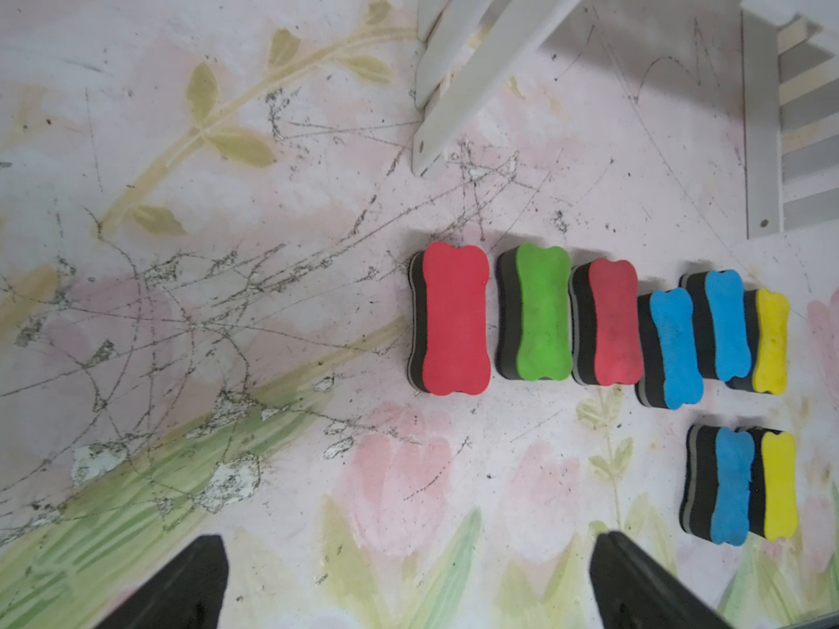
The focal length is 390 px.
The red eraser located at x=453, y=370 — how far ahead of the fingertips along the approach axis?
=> Approximately 10 centimeters.
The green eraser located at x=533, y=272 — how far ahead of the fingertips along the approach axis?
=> Approximately 14 centimeters.
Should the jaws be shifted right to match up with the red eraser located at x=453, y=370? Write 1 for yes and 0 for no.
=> 1
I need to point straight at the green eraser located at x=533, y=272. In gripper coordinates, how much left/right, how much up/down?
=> Right by 7 centimeters; up by 2 centimeters.
